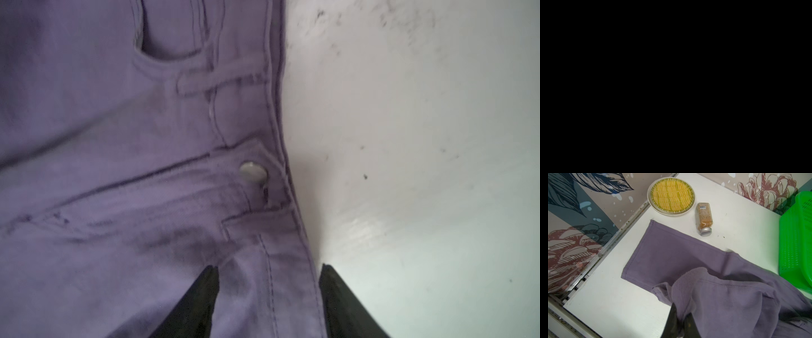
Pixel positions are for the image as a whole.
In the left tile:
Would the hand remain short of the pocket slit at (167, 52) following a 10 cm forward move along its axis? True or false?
false

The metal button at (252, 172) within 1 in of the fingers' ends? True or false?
false

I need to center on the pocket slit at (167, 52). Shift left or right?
left

